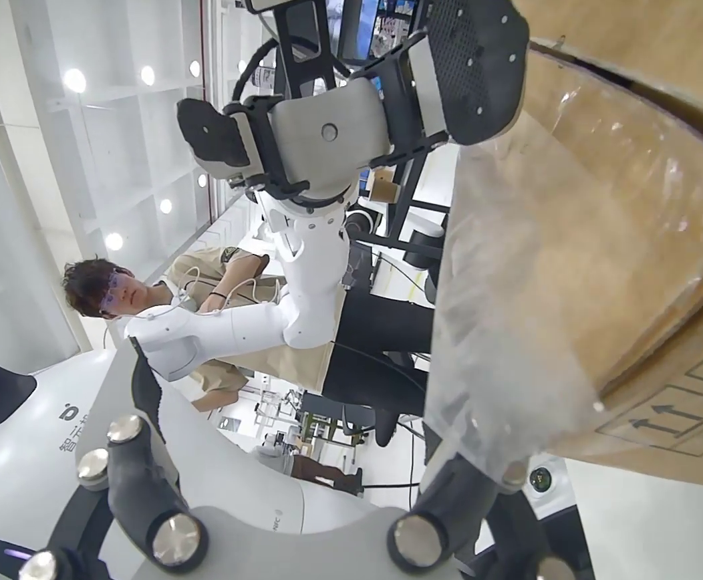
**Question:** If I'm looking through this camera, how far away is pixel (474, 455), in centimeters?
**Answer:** Approximately 7.2 centimeters.

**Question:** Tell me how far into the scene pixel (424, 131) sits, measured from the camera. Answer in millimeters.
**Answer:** Approximately 161 millimeters.

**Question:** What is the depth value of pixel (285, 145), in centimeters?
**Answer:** Approximately 16.7 centimeters.

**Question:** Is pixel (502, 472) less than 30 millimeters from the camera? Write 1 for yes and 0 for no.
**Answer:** 0

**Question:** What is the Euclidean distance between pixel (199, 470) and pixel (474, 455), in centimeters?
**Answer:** Approximately 42.2 centimeters.

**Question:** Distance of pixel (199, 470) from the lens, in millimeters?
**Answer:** Approximately 378 millimeters.

